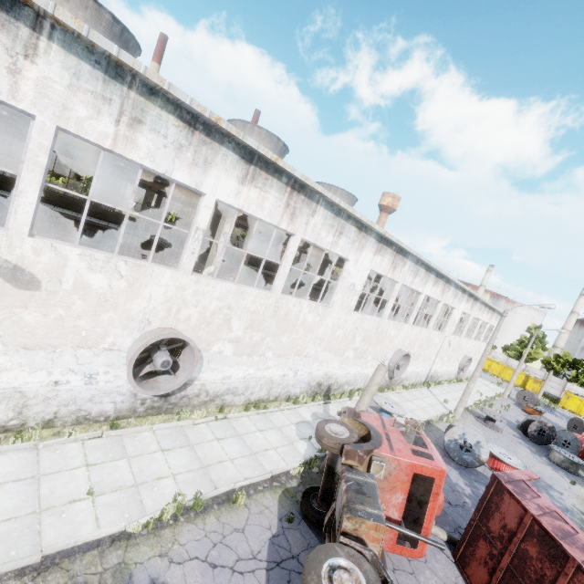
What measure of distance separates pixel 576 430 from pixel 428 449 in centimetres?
3425

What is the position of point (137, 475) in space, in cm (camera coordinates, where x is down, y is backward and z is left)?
(509, -809, 428)

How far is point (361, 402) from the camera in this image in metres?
10.6

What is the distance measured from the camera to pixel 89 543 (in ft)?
20.3

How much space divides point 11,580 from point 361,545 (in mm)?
6305

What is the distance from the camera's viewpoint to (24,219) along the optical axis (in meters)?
6.71

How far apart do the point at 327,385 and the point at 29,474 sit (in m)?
13.4

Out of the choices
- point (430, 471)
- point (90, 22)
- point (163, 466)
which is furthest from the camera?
point (90, 22)

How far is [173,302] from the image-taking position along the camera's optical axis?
31.7 ft

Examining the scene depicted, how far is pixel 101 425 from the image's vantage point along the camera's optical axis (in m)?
9.30

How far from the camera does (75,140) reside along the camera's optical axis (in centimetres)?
2047

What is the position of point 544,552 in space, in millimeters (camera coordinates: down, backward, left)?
(6329, -7094, -6129)

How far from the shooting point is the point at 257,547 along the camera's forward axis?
292 inches

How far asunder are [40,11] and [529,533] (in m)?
16.3

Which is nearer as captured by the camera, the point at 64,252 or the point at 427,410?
the point at 64,252

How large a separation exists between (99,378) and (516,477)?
528 inches

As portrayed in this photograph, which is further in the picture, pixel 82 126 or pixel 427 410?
pixel 427 410

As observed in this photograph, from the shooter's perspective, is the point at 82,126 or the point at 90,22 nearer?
the point at 82,126

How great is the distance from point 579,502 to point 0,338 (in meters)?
27.3

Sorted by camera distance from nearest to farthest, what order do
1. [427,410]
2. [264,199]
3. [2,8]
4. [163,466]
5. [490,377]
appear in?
[2,8]
[163,466]
[264,199]
[427,410]
[490,377]

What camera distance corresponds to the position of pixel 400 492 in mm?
8094

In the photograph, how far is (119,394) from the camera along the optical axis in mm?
9523

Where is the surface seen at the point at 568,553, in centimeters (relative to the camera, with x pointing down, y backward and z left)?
(593, -663, -627)
